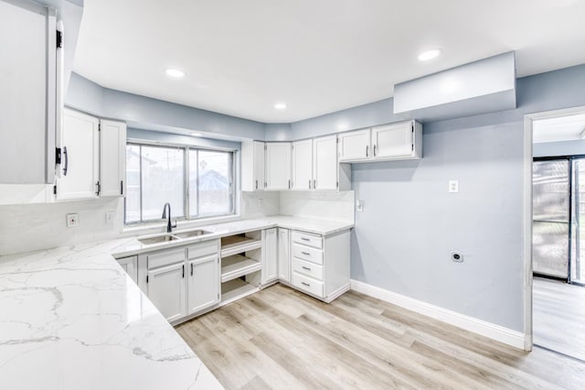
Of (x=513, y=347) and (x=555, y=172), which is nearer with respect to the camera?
(x=513, y=347)

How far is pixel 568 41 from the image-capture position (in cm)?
168

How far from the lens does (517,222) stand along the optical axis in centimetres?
227

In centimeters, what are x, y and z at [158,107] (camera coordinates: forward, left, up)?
(276, 146, 95)

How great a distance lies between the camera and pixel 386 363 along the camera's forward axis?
2.07m

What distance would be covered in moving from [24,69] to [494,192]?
10.6 feet

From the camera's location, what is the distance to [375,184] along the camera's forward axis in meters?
3.24

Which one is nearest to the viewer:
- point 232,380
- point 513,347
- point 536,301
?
point 232,380

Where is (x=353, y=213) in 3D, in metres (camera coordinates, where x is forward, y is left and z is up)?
(3.48, -0.84, -0.26)

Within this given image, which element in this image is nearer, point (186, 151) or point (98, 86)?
point (98, 86)

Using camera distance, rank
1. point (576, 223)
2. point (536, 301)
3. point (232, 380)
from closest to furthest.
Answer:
1. point (232, 380)
2. point (536, 301)
3. point (576, 223)

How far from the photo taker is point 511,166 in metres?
2.28

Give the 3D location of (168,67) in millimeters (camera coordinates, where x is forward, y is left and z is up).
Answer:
(2027, 994, 1023)

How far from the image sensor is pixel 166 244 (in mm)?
2432

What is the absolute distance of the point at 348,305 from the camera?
305cm

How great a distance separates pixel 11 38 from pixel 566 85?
3384 millimetres

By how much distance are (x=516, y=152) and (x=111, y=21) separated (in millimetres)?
3210

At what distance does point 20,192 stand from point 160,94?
1435 millimetres

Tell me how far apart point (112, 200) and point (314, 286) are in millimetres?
2467

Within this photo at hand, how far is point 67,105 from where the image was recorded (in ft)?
6.70

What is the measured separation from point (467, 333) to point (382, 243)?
1.18 m

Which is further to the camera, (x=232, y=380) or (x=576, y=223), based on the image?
(x=576, y=223)

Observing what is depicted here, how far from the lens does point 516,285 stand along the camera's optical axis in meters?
2.28
